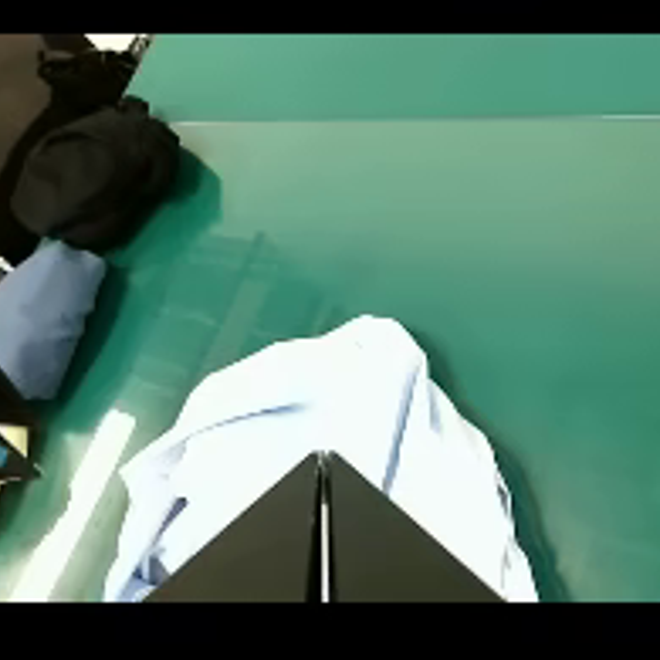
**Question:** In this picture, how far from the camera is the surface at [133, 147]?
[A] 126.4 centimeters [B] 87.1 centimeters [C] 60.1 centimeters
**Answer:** [B] 87.1 centimeters

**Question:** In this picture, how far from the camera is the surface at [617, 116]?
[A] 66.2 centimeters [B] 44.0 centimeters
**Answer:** [A] 66.2 centimeters

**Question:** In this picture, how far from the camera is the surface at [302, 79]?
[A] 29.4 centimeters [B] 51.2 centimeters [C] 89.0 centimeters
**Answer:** [C] 89.0 centimeters

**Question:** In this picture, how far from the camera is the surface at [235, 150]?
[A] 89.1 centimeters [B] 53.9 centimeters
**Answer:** [A] 89.1 centimeters

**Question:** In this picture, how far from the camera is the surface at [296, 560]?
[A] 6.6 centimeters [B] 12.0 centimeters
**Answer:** [B] 12.0 centimeters

